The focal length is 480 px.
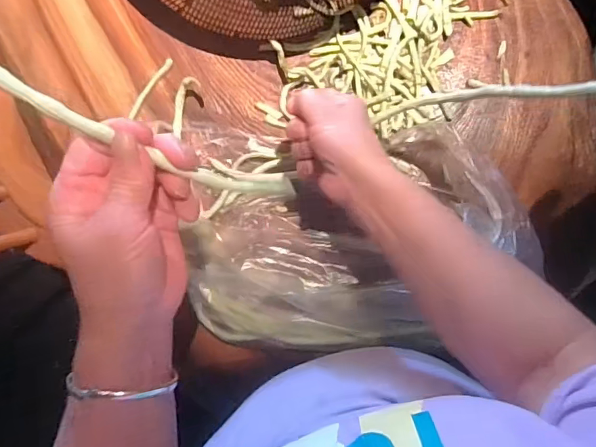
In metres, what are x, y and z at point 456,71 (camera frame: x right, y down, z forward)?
(0.170, -0.163, 0.500)

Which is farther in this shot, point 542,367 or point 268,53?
point 268,53

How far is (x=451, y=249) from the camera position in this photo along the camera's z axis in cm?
31.7

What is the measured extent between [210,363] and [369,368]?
18.9 centimetres

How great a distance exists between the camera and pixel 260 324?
48.5 cm

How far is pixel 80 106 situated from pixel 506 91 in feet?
1.374

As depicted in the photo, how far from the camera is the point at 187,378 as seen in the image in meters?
0.520

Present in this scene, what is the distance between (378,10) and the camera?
499 millimetres

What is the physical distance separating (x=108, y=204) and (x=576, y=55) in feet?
1.618

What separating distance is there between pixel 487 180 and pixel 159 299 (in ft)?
1.042

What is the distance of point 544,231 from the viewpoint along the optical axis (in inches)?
19.50

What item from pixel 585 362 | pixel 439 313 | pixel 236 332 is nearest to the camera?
pixel 585 362

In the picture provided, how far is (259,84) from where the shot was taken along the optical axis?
0.516m

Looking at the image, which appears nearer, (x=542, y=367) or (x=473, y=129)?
(x=542, y=367)

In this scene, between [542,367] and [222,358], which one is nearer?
[542,367]

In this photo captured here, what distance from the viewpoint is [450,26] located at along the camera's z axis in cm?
49.5

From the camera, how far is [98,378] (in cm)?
27.3

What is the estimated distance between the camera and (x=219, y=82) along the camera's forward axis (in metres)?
0.518

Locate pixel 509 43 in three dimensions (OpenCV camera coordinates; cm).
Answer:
(22.9, -19.5, 49.8)

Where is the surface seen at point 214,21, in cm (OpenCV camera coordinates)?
(-8.6, -21.1, 51.6)

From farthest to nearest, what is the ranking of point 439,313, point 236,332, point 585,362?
point 236,332 > point 439,313 > point 585,362

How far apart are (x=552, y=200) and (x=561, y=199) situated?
0.033 ft

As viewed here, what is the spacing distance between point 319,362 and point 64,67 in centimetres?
39.7
